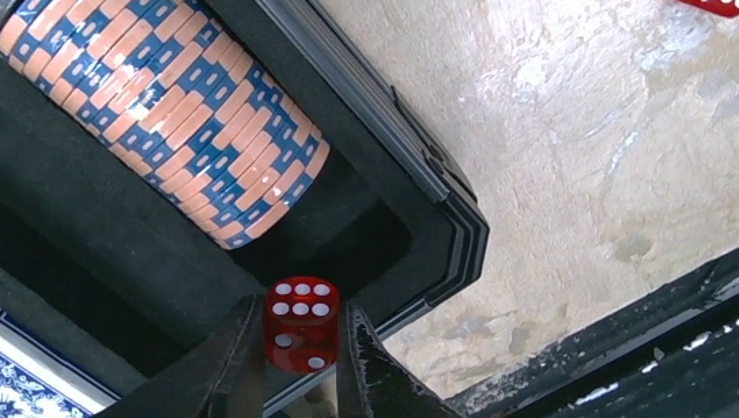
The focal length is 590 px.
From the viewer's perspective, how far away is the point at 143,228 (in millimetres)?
177

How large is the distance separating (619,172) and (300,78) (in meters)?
0.128

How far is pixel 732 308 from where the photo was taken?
24.1 cm

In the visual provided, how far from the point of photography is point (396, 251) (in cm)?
16.4

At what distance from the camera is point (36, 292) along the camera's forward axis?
16.1cm

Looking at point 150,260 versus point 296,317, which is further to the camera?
point 150,260

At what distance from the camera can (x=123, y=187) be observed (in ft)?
0.557

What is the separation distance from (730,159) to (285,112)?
0.534 ft

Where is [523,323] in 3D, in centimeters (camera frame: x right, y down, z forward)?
(6.2, 4.6, 24.1)

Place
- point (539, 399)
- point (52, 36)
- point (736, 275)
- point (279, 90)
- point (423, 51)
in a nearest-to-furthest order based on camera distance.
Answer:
point (52, 36) → point (279, 90) → point (423, 51) → point (736, 275) → point (539, 399)

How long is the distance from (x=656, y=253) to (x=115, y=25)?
20.3 centimetres

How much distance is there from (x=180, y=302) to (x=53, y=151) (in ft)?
0.202

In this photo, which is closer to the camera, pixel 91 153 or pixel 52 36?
pixel 52 36

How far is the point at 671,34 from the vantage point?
0.189 metres

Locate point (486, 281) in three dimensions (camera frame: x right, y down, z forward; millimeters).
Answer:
(45, 28, 231)

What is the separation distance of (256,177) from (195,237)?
0.118ft

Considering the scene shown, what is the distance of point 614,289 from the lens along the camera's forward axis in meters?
0.235

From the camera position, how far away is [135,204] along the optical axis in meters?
0.173

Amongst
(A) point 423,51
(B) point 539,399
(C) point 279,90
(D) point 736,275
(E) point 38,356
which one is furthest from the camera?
(B) point 539,399

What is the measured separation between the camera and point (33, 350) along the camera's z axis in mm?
163

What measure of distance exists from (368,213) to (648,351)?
0.152 m

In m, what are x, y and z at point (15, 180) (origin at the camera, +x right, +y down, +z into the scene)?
(-0.105, -0.009, 0.167)

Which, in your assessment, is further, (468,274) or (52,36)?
(468,274)
